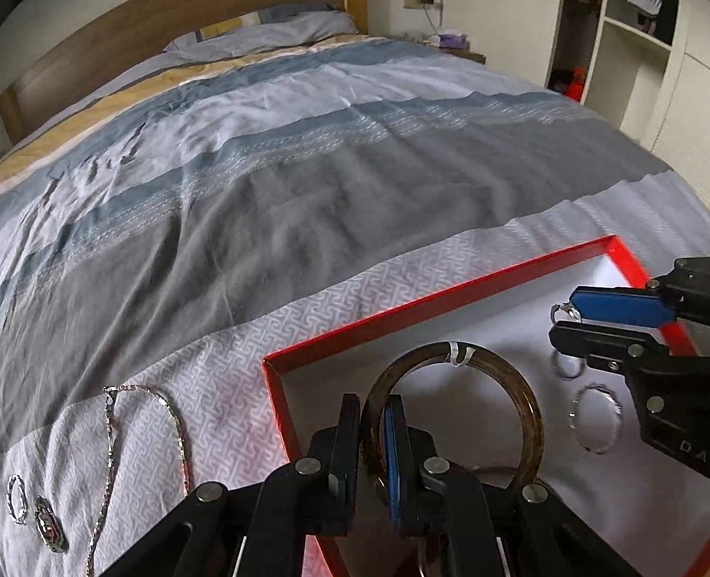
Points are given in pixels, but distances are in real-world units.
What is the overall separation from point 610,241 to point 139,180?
18.21 inches

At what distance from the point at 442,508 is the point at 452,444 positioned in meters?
0.065

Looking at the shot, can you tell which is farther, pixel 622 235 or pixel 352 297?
pixel 622 235

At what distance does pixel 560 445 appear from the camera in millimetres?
115

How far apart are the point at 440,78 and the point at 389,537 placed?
62.2 cm

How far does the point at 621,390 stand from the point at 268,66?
2.982ft

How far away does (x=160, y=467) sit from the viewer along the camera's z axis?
12.0 cm

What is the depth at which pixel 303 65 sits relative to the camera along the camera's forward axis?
0.601m

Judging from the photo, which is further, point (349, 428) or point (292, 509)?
point (349, 428)

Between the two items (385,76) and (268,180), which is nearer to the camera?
(268,180)

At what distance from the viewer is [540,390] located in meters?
0.133

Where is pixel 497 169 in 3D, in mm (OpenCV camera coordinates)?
(123, -108, 249)

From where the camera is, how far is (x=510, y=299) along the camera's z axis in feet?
0.489

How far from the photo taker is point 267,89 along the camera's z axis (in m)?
0.481

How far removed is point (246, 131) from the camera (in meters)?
0.343

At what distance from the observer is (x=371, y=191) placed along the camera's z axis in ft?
0.758

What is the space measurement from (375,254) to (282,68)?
684mm

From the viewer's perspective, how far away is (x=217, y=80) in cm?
64.5

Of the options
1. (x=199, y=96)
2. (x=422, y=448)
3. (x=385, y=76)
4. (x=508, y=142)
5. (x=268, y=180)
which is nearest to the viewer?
(x=422, y=448)

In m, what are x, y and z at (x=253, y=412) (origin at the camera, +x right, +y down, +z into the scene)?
(-0.049, 0.058, 0.138)

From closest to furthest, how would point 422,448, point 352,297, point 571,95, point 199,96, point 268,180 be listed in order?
1. point 422,448
2. point 352,297
3. point 268,180
4. point 199,96
5. point 571,95

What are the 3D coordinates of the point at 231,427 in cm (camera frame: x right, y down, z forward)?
(-6.0, 6.5, 13.4)
